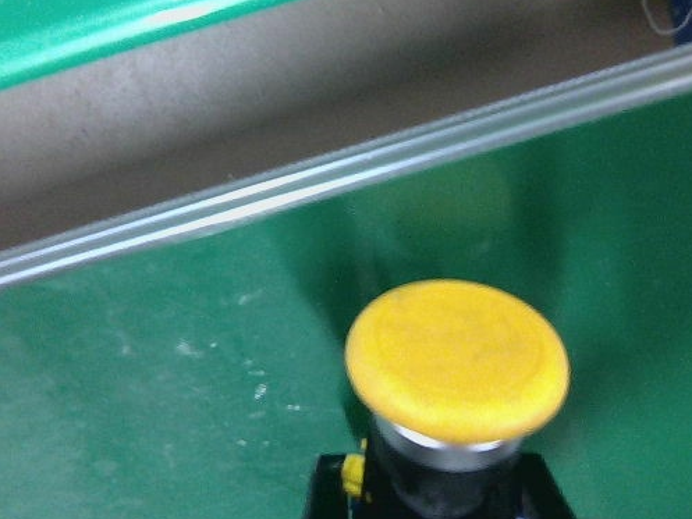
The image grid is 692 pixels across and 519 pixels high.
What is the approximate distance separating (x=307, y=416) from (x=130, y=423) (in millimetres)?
46

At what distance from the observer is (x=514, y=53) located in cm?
18.1

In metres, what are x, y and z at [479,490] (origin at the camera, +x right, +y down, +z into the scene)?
(0.027, 0.047, 0.129)

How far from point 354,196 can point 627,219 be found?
5.7 cm

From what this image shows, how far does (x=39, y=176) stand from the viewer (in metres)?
0.211

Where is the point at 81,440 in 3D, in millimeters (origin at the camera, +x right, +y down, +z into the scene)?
(-69, 47, 172)

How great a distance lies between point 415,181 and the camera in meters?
0.131

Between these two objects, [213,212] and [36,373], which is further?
[36,373]

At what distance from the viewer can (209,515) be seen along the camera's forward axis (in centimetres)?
18.1

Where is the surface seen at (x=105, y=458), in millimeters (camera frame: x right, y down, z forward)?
(-63, 53, 174)

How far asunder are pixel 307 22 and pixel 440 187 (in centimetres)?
7.9

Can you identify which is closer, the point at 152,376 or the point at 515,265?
the point at 515,265

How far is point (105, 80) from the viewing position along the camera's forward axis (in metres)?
0.195

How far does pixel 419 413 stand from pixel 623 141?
2.59 inches

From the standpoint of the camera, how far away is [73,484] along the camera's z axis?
0.590 feet

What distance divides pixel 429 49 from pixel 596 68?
0.048 metres

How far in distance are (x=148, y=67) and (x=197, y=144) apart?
0.084 ft

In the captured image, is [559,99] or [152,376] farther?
[152,376]

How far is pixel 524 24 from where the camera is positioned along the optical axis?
0.177 meters

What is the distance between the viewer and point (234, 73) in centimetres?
19.1

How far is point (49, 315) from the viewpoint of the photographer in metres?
0.154
